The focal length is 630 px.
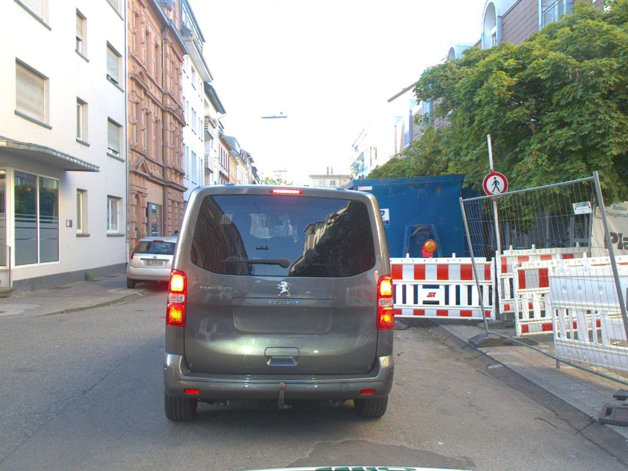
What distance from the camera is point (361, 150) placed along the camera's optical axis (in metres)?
79.1

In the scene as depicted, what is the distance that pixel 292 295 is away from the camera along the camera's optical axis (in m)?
4.74

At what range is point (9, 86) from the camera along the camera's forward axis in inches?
617

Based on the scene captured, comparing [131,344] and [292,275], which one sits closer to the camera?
[292,275]

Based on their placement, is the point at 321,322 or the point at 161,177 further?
the point at 161,177

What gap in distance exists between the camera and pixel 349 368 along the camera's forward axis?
15.5 feet

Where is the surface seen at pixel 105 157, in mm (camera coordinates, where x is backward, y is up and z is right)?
(-23493, 2707, -7650)

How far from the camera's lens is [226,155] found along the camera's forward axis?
228 ft

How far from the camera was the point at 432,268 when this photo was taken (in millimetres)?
10762

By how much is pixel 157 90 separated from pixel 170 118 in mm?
2515

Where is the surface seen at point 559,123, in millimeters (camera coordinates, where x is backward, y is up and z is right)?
(-9798, 1675, 3845)

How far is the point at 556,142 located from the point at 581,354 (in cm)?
386

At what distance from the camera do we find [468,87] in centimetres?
1118

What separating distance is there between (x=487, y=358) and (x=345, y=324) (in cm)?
384

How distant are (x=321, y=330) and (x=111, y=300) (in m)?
11.3

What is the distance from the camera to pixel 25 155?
16.0m

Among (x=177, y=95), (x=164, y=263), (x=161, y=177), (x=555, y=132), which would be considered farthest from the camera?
(x=177, y=95)

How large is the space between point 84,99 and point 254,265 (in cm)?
1848

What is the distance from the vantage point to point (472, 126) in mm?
11129

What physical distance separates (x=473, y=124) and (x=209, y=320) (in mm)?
7502

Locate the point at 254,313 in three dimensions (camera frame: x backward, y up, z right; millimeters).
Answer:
(-4761, -553, -441)

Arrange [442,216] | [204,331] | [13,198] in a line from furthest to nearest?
[13,198] > [442,216] > [204,331]
